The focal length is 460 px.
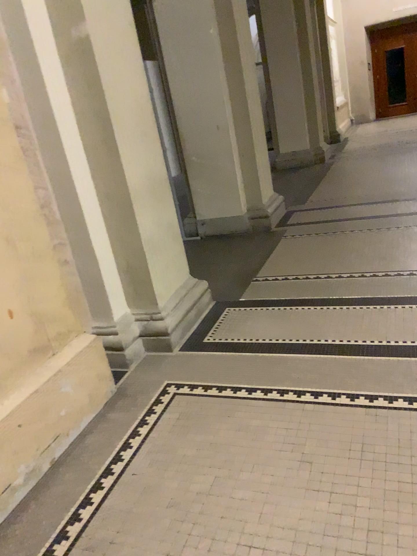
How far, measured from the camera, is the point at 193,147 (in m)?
4.98

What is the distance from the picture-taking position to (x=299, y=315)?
2.99m

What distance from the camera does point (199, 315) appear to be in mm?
3197

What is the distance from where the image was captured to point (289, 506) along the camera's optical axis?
161 cm

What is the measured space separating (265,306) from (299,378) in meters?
0.93

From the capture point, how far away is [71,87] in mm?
2506

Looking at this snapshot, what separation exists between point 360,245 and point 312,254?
1.38 feet

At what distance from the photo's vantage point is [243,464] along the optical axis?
184cm

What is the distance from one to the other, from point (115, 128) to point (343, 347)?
1.73 m

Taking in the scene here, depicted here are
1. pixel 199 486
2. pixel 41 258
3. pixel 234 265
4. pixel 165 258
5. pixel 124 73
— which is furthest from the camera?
pixel 234 265

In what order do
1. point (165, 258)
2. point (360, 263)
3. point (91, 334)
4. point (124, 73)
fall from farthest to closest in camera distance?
point (360, 263), point (165, 258), point (91, 334), point (124, 73)

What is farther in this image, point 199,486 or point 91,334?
point 91,334

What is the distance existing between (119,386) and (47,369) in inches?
22.4

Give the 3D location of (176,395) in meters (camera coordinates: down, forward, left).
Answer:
(0.64, 2.40, 0.16)

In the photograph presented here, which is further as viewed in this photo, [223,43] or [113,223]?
[223,43]

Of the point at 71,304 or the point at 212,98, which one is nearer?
the point at 71,304

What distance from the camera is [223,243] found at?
498 centimetres

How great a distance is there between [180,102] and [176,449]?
12.6ft

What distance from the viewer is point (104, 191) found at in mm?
2678

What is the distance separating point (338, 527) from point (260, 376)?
98cm

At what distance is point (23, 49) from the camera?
7.81 feet

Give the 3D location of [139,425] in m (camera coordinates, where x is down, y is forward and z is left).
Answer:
(0.73, 2.21, 0.33)

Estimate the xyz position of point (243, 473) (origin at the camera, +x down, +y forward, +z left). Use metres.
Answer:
(0.78, 1.80, -0.14)
